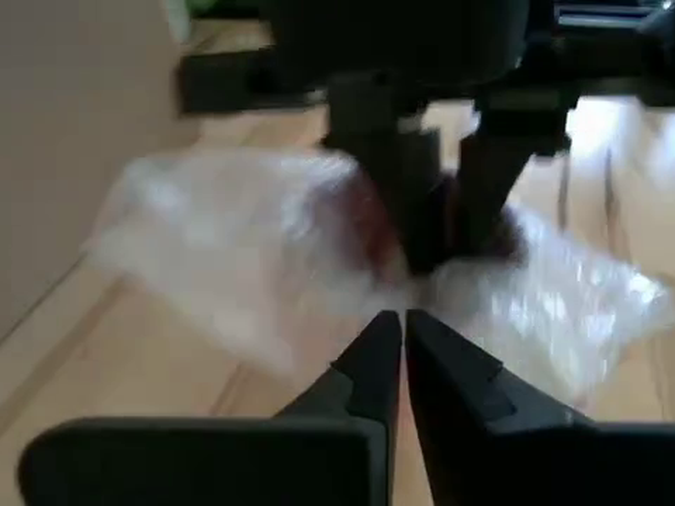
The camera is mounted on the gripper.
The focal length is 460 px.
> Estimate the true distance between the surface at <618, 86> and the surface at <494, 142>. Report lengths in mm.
37 mm
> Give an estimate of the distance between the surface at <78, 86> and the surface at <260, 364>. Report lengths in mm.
208 mm
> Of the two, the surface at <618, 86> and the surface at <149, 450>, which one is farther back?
the surface at <618, 86>
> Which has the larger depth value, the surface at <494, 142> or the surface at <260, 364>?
the surface at <260, 364>
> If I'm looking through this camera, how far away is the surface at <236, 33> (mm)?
636 mm
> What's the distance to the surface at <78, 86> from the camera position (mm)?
288 mm
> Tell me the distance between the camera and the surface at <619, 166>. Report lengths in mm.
363 mm
